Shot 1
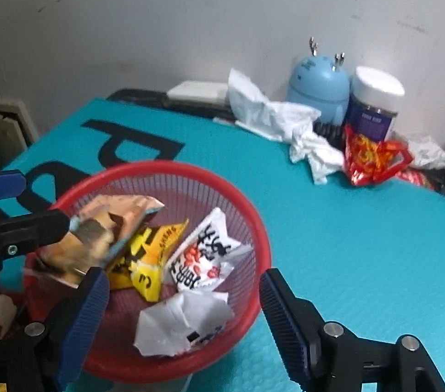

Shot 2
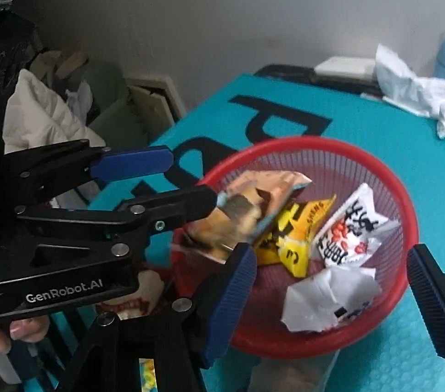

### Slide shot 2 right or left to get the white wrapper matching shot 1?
left

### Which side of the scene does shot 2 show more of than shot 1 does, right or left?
left

